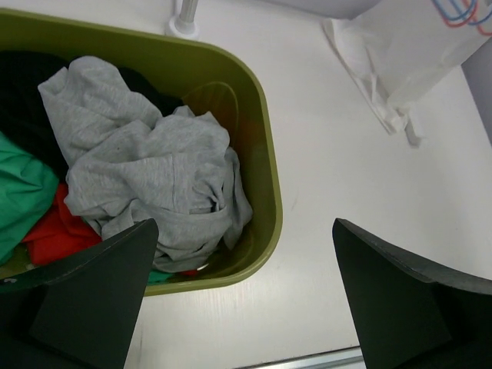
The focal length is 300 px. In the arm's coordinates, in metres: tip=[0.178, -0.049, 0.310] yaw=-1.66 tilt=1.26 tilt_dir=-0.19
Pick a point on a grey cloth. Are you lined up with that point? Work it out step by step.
Grey cloth: at (141, 164)
Where the gripper would land, going straight down: (187, 267)
Gap right in the picture ≈ -0.059 m
Gap up in the picture ≈ 0.078 m
Picture right, in the arm's axes = (cos(yaw), sin(yaw)) = (cos(-1.66), sin(-1.66)) = (-0.089, -0.996)
Picture up, in the arm's axes = (-sin(yaw), cos(yaw)) = (0.996, -0.089)
Move = gap right × picture right + gap up × picture up = -0.059 × (-0.089, -0.996) + 0.078 × (0.996, -0.089) = (0.083, 0.052) m
Target = tip + move = (0.178, -0.049) + (0.083, 0.052) = (0.261, 0.003) m
Distance to move = √(0.083² + 0.052²) = 0.098 m
Lined up (within 0.02 m)? 0.098 ≥ 0.02, so no
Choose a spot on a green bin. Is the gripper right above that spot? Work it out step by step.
Green bin: at (178, 67)
Where the gripper would land, going straight down: (187, 267)
Gap right in the picture ≈ -0.034 m
Gap up in the picture ≈ 0.235 m
Picture right, in the arm's axes = (cos(yaw), sin(yaw)) = (cos(-1.66), sin(-1.66)) = (-0.089, -0.996)
Picture up, in the arm's axes = (-sin(yaw), cos(yaw)) = (0.996, -0.089)
Move = gap right × picture right + gap up × picture up = -0.034 × (-0.089, -0.996) + 0.235 × (0.996, -0.089) = (0.237, 0.013) m
Target = tip + move = (0.178, -0.049) + (0.237, 0.013) = (0.415, -0.036) m
Distance to move = √(0.237² + 0.013²) = 0.237 m
Lined up (within 0.02 m)? 0.237 ≥ 0.02, so no
